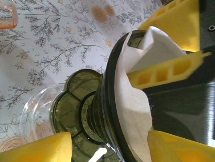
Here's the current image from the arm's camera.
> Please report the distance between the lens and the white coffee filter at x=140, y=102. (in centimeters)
Roughly 8.7 centimeters.
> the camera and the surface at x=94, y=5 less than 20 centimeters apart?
No.
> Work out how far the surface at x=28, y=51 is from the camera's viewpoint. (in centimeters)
It's roughly 24.1 centimeters from the lens.
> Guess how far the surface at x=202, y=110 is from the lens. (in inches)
3.4 inches.
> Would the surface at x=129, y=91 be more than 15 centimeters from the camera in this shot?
No.
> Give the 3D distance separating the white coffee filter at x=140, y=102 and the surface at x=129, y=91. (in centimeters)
0.8 centimeters
